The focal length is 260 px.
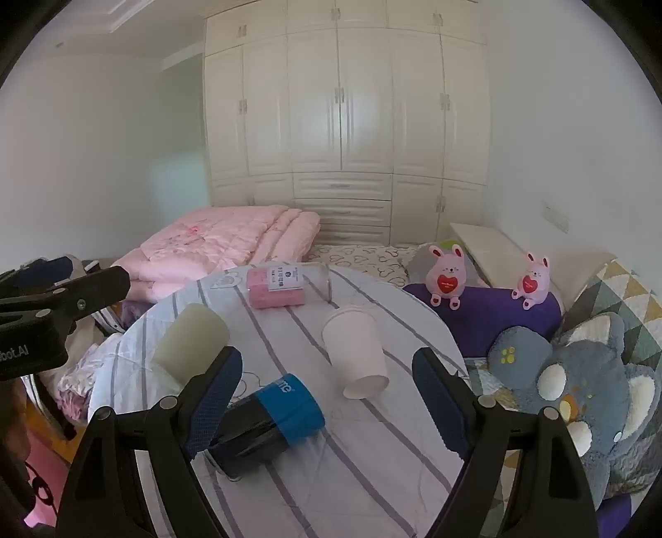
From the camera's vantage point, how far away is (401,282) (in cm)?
124.1

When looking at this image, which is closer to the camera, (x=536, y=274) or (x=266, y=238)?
(x=536, y=274)

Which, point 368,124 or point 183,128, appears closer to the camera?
point 368,124

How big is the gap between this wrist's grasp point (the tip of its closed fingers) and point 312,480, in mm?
151

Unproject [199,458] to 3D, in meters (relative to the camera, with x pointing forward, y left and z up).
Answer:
(0.190, 0.128, -0.176)

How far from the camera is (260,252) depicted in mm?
1104

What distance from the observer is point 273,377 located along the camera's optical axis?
291 millimetres

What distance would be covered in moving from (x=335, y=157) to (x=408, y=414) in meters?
1.880

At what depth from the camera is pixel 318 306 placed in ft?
1.354

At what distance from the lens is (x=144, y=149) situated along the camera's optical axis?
2011 mm

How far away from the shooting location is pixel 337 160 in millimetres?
1771

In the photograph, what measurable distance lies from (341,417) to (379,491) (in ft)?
0.300

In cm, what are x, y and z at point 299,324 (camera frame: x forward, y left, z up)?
(37.8, 4.0, -5.9)

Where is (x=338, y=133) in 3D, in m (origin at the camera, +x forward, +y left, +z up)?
(1.665, -0.092, 1.126)

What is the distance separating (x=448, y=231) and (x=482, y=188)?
18.30 inches

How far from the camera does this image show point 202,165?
10.067 ft

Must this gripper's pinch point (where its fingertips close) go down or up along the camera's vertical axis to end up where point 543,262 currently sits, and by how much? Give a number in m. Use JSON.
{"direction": "up", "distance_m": 0.100}

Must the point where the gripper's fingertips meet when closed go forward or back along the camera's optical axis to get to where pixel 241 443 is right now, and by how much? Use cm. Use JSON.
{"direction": "forward", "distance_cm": 4.1}

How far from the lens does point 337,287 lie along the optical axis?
1.510ft

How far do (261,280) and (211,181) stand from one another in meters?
2.087

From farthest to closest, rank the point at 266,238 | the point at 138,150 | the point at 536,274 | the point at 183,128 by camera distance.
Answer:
the point at 183,128
the point at 138,150
the point at 266,238
the point at 536,274

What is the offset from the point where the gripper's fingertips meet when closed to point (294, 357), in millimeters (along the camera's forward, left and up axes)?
(191, 42, -58)

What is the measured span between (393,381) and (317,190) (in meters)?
1.851

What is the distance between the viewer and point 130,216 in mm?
2043

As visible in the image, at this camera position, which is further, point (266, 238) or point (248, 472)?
point (266, 238)

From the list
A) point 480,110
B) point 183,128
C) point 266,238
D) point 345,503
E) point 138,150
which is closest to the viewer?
point 345,503

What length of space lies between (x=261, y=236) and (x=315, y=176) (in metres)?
0.908
